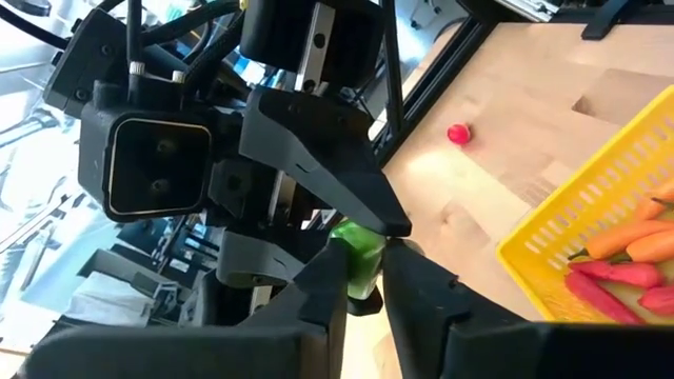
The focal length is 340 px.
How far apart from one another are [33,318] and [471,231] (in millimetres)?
4823

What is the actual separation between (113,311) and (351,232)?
4902 millimetres

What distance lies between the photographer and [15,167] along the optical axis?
134.83 inches

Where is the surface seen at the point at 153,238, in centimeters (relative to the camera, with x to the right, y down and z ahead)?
(-234.5, 57.3, 426.3)

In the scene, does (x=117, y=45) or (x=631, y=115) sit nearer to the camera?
(x=117, y=45)

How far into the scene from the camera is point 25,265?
3.672 m

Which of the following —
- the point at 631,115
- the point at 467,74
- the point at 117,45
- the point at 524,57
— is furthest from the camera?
the point at 467,74

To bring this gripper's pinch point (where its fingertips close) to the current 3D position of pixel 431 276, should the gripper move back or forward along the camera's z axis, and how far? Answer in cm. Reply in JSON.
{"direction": "back", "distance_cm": 3.4}

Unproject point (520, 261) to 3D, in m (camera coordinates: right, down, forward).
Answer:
(0.130, 0.049, 0.243)

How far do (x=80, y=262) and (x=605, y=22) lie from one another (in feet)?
16.443

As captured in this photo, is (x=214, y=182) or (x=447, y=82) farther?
(x=447, y=82)

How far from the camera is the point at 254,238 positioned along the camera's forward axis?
150 mm

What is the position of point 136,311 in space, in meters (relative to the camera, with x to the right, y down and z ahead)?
(-2.467, 1.434, 4.100)

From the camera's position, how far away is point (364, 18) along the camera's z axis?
156 mm

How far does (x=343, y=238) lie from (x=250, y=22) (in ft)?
0.327

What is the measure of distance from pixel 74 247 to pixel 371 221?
4.994 meters

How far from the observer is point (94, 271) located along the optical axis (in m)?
4.104

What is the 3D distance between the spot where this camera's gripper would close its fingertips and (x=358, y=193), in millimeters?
20

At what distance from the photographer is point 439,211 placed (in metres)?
0.421

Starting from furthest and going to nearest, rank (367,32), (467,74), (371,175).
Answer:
(467,74), (367,32), (371,175)

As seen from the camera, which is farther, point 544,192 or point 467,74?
point 467,74

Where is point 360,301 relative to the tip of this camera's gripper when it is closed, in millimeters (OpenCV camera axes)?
(-3, 15, -2)

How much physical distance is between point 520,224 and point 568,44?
10.25 inches

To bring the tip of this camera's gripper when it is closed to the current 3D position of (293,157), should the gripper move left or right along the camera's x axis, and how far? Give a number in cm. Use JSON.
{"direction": "left", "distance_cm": 2.8}

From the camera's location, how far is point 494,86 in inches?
17.71

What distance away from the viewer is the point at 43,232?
12.458 ft

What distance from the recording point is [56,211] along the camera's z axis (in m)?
3.830
